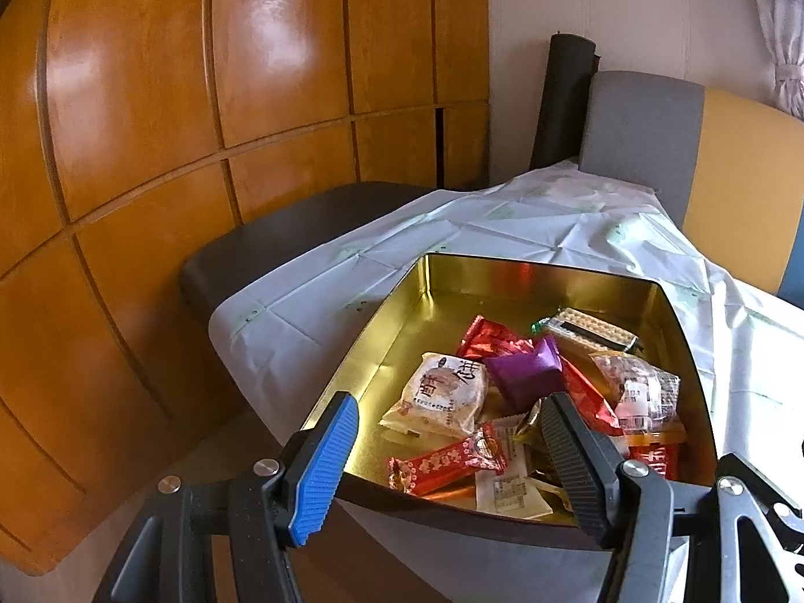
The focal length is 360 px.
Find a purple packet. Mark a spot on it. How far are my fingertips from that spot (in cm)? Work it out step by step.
Where the fingertips would meet: pixel (448, 394), depth ≈ 13.1 cm
Purple packet: pixel (524, 369), depth ≈ 27.3 cm
Forward = object depth − fingertip depth = 27.3 − 13.1 = 14.2 cm
Right of the fingertips ≈ 6.0 cm
Down from the fingertips ≈ 1.9 cm
Straight-line distance = √(forward² + right² + down²) = √(14.2² + 6.0² + 1.9²) = 15.5 cm
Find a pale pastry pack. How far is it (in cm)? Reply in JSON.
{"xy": [444, 389], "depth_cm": 27.3}
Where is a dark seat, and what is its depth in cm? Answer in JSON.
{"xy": [297, 240], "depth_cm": 58.5}
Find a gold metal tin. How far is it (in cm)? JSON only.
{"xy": [504, 280], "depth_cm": 39.7}
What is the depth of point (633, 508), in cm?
6.1
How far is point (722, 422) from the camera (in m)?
0.24
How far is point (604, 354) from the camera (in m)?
0.28
